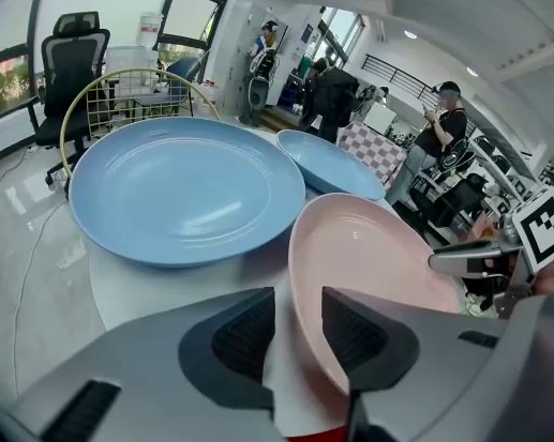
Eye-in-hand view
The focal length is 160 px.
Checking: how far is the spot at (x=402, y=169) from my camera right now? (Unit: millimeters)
1263 mm

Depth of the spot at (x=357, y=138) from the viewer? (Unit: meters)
1.320 m

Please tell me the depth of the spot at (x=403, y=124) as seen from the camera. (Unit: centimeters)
450.5 cm

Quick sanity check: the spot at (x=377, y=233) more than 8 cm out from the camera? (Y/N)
Y

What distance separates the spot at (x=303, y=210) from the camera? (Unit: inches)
5.8 in

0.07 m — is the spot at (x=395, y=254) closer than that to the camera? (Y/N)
N

